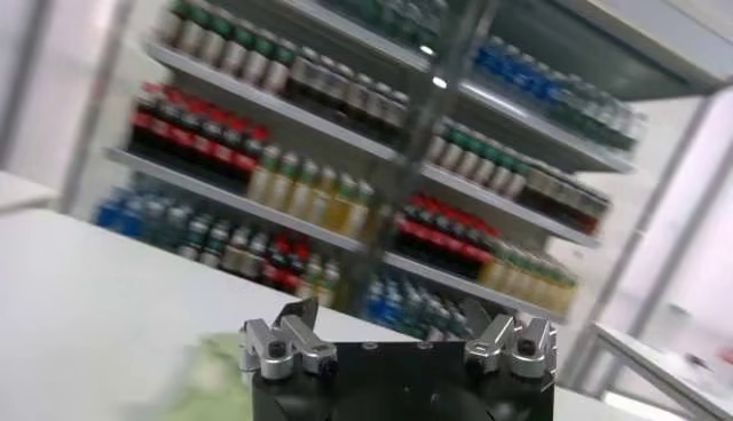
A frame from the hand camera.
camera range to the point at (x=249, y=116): 157.2 cm
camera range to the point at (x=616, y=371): 248.6 cm
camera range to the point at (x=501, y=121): 168.1 cm
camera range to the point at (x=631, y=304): 247.9 cm
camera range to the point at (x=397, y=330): 152.0 cm
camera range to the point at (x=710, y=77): 140.2 cm
